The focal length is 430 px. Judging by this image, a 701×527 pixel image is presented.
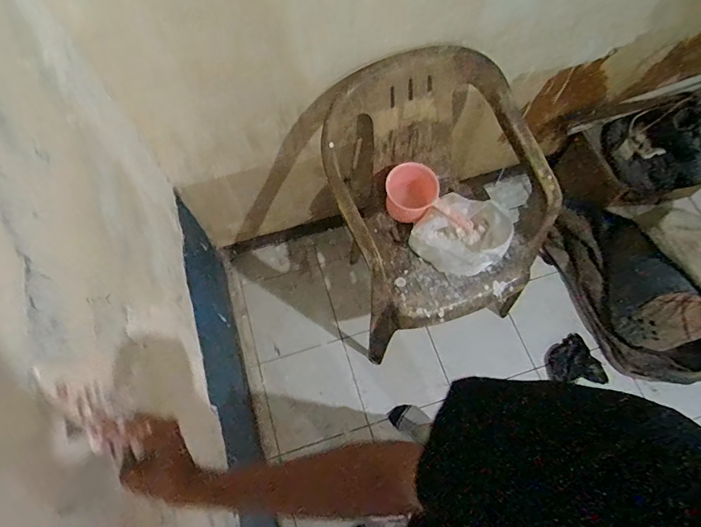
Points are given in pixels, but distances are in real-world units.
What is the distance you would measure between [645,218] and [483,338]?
83.5 cm

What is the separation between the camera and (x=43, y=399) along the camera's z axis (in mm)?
423

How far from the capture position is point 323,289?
5.574 ft

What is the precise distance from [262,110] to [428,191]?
0.492 meters

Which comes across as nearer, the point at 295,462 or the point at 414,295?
the point at 414,295

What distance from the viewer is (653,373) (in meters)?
1.586

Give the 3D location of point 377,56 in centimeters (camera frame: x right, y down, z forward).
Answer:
(6.4, -50.0, 104.2)

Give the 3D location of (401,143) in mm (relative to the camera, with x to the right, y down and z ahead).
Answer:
(149, -351, 1257)

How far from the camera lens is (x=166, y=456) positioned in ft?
1.554

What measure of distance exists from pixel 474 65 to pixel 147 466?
3.771ft

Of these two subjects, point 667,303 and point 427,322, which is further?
point 667,303

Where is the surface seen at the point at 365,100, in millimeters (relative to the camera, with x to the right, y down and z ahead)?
(39, -425, 1124)

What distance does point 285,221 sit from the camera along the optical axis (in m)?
1.599

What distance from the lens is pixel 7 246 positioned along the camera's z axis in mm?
454

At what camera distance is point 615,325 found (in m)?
1.572

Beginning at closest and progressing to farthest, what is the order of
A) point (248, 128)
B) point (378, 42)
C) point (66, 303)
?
point (66, 303)
point (378, 42)
point (248, 128)

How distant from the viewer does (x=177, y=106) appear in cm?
104.4

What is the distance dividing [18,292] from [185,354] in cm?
48.2

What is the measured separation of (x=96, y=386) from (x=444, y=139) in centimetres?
109.0

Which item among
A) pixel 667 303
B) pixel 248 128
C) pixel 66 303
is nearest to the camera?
pixel 66 303

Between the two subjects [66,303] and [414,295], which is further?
[414,295]

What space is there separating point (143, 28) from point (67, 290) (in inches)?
23.59

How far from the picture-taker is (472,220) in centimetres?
124.9
